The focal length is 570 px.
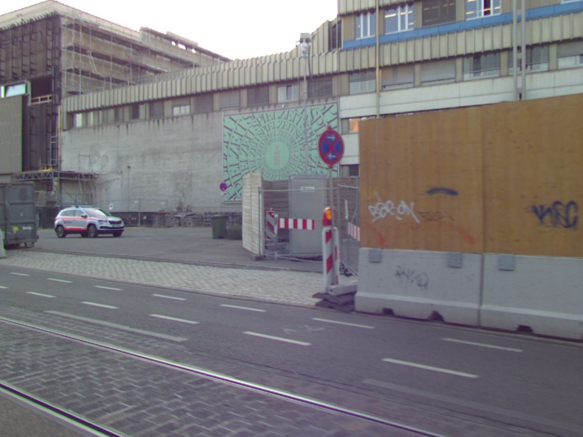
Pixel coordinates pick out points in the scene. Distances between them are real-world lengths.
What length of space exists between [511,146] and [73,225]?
26303 millimetres

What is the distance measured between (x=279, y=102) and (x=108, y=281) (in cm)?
2855

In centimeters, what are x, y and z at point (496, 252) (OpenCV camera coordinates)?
(278, 45, 789)

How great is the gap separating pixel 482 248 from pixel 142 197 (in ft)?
135

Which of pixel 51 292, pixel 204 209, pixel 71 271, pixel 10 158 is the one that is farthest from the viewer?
pixel 10 158

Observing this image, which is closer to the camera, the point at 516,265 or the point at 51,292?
the point at 516,265

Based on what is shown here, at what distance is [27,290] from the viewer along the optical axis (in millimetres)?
11723

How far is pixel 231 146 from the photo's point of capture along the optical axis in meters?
41.6

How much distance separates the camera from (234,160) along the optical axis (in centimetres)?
4148

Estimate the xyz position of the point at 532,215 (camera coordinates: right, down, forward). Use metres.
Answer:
(3.14, -0.04, 7.59)

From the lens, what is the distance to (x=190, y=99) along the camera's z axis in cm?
4391

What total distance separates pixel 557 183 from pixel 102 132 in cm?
4603

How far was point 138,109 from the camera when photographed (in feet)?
153

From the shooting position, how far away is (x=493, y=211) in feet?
26.0

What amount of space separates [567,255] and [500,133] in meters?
1.76

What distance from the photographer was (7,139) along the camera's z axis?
54556mm

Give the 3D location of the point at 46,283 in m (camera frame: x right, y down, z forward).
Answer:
(-5.71, 1.46, 13.08)

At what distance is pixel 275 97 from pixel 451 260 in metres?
33.4

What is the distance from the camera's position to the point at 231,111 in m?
42.0

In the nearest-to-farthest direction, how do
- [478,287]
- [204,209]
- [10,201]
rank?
[478,287], [10,201], [204,209]

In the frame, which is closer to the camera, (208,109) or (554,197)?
(554,197)

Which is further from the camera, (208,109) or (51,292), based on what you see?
(208,109)

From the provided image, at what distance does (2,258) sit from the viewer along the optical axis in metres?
19.3
